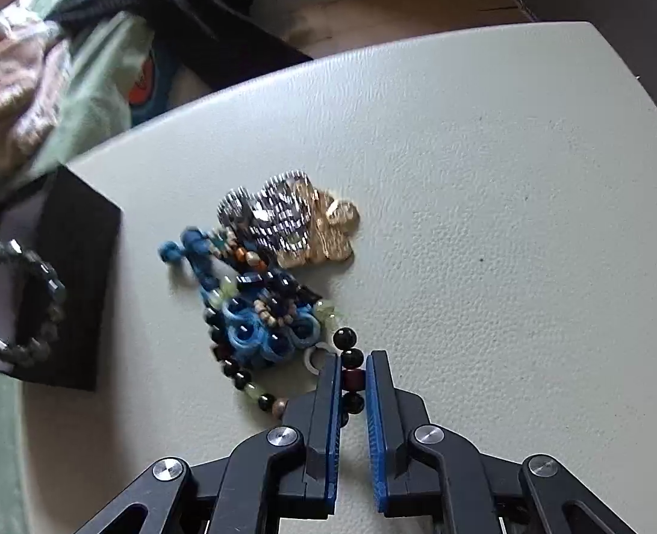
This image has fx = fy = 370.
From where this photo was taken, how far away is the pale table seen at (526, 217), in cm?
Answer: 14.4 cm.
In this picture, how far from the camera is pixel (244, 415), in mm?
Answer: 152 mm.
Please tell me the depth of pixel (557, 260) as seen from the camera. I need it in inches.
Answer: 5.3 in.
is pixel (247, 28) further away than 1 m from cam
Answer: Nope.
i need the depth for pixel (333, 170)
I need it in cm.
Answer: 18.2 cm.
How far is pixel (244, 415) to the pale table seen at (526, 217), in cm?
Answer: 15.1 cm.
